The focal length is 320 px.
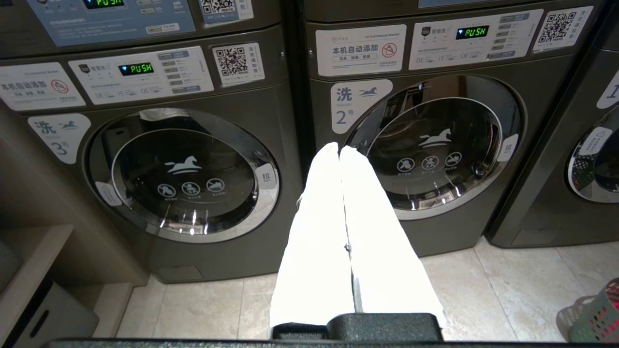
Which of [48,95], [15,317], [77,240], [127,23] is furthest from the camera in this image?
[77,240]

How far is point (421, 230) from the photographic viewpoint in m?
1.215

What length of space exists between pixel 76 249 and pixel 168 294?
39.5 centimetres

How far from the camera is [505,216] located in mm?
1238

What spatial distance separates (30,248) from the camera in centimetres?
100.0

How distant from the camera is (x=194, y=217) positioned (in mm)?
1055

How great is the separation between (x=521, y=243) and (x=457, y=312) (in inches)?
16.54

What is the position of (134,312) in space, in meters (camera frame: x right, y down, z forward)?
(-0.732, 0.557, 1.310)

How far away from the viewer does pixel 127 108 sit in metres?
0.750

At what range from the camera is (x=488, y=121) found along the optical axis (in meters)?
0.893

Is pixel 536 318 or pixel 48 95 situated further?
pixel 536 318

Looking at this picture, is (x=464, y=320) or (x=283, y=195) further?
(x=464, y=320)

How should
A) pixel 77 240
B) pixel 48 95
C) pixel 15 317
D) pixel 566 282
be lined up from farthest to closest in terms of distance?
pixel 566 282 > pixel 77 240 > pixel 15 317 > pixel 48 95

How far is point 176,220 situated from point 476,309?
1138mm

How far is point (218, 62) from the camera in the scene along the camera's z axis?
69.9 cm

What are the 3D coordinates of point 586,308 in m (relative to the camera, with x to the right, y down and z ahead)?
(0.871, 0.411, 1.000)

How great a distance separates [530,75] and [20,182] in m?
1.432

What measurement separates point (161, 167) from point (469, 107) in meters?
0.871

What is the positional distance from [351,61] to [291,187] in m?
0.445

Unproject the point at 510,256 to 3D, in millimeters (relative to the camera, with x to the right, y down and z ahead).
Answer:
(843, 330, 1336)

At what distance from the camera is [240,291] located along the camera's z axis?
1.325 metres

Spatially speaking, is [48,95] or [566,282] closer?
[48,95]

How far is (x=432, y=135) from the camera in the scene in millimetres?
909
